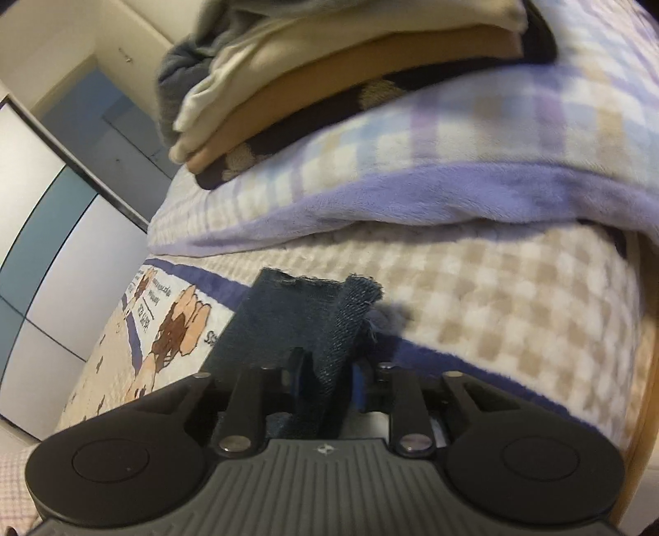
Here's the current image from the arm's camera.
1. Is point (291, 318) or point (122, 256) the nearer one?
point (291, 318)
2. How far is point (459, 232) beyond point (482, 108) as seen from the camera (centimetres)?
4.4
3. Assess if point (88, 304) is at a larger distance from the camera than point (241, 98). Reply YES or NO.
YES
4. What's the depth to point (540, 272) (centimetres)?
12.5
